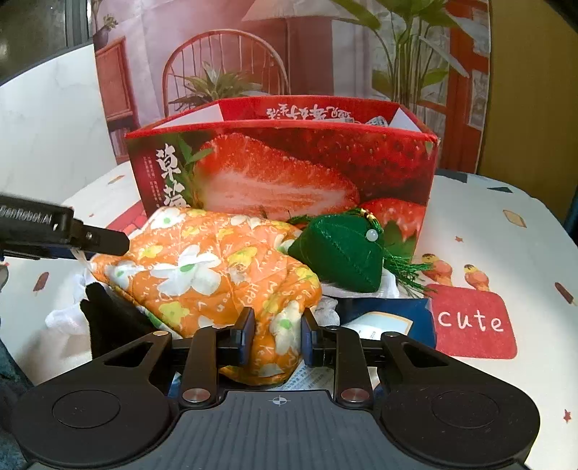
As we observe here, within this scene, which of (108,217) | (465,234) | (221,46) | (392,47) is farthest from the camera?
(221,46)

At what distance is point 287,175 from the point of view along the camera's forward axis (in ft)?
0.730

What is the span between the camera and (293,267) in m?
0.168

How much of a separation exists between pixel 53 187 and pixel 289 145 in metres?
1.276

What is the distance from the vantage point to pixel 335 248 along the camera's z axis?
0.558 ft

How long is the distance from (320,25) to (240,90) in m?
0.280

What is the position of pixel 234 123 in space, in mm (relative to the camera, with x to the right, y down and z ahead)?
(-36, -109, 207)

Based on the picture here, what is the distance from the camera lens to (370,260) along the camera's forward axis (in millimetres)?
176

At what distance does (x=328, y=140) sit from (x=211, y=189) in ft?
0.401

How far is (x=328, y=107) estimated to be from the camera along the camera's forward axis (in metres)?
0.369

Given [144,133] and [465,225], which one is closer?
[144,133]

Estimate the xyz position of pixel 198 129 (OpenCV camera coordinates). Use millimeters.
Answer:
(-72, -111, 218)

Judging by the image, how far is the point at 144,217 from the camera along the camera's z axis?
1.171ft

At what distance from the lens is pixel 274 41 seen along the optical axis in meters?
0.520

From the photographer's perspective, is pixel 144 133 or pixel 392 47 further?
pixel 392 47

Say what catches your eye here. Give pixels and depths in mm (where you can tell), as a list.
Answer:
- blue booklet (390, 318)
- green plush sachet (340, 253): 171 mm
- red strawberry box (282, 166): 219 mm

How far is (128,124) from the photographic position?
0.801 m

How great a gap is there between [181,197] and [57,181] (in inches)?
45.06
